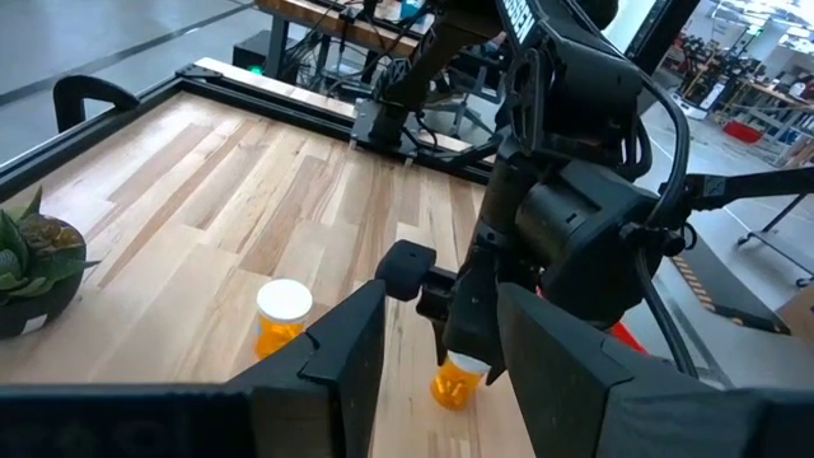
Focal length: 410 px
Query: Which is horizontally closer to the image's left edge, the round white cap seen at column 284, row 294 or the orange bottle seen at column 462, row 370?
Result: the round white cap
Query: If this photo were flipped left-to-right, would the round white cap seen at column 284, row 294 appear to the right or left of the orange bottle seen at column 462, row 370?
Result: right
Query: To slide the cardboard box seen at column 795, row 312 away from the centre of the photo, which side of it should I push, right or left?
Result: left
